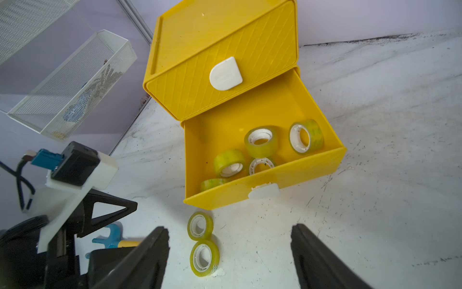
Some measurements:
- TCP line-up move for the yellow-green tape roll at (204, 259) (cm; positive means right and up): -4.2, -21.1
- the matt yellow plastic drawer at (206, 32) alignment move from the gripper axis (cm; count right and up as positive): -3.0, +11.0
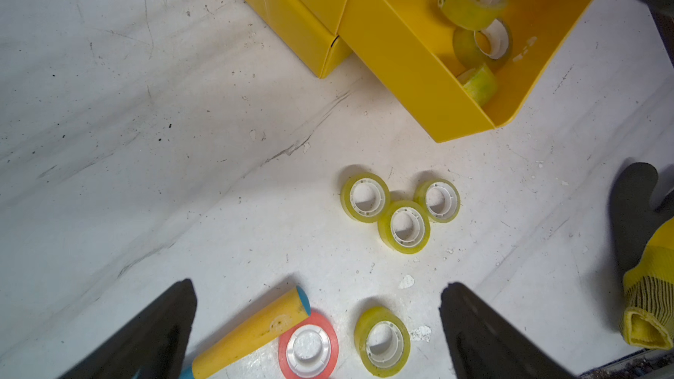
- TCP line-up move for the yellow-green tape roll at (382, 334) (cm; count right and up as positive): +5.8, -17.1
